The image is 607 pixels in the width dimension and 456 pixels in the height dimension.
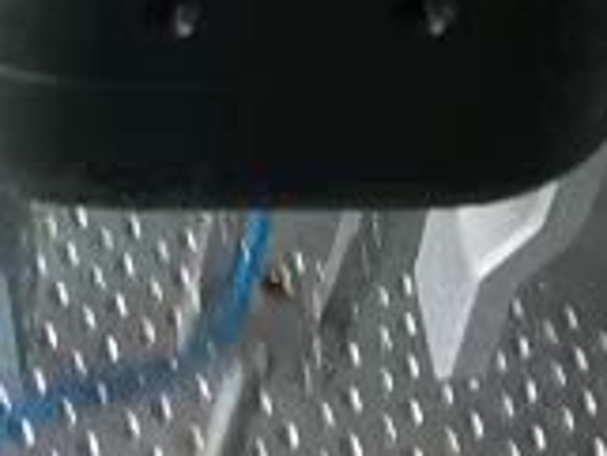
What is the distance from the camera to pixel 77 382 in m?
0.346

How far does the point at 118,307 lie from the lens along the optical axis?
1.233ft

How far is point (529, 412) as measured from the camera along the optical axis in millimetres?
388

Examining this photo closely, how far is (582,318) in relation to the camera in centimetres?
43.0

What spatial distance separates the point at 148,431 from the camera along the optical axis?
34.1 cm

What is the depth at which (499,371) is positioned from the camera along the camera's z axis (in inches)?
15.72

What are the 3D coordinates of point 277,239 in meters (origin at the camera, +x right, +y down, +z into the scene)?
(-0.010, 0.004, 0.421)

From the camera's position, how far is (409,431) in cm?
36.8

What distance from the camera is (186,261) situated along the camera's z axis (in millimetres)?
401

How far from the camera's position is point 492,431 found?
14.85 inches
